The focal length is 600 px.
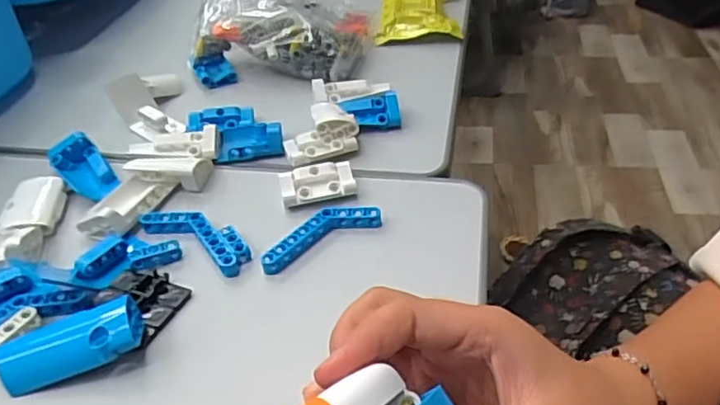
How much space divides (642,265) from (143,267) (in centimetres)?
78.5

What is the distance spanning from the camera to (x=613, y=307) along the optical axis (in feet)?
2.823

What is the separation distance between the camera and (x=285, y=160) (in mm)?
455

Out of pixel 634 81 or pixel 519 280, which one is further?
pixel 634 81

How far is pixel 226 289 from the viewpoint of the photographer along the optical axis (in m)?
0.363

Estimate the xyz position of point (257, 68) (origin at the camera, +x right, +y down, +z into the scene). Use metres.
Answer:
(-0.092, -0.124, 0.563)

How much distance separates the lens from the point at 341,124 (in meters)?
0.447

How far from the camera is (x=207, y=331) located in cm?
34.4

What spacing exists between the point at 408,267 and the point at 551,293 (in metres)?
0.624

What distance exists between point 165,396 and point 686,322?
28.8 centimetres

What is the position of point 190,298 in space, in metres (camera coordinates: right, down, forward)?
(-0.095, 0.055, 0.358)

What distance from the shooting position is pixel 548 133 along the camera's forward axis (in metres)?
1.463

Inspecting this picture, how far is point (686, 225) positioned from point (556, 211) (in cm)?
27.7

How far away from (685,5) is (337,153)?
70.76 inches

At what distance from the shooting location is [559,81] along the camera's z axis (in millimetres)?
1632

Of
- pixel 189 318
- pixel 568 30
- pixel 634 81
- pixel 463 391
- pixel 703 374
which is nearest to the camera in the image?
pixel 463 391

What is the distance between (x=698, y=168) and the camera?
4.233 ft

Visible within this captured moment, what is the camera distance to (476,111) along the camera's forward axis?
154.4cm

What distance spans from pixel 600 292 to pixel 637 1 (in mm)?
1475

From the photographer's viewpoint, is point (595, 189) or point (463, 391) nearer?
point (463, 391)

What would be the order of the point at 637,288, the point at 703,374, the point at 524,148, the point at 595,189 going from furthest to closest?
the point at 524,148
the point at 595,189
the point at 637,288
the point at 703,374

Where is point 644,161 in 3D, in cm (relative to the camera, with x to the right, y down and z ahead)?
(67.0, -9.7, 133.3)
